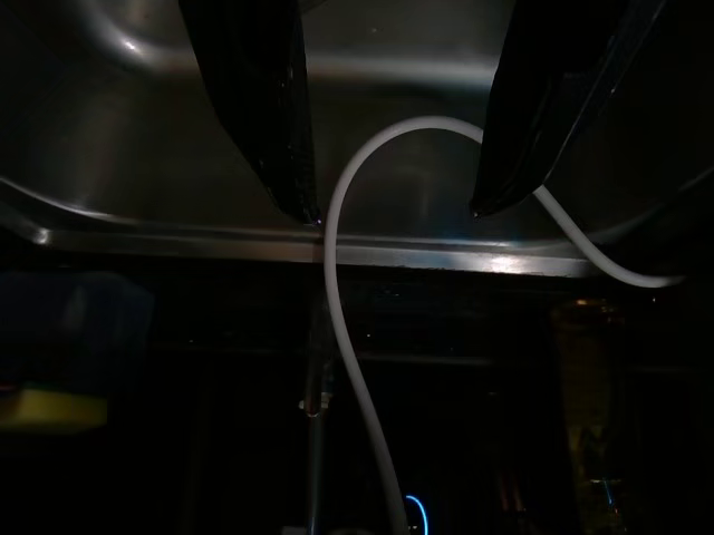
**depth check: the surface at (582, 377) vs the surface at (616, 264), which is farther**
The surface at (582, 377)

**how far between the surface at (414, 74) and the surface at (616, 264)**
Around 25.9cm

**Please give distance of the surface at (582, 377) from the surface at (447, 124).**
Around 27.9cm

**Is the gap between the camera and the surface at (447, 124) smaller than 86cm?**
Yes

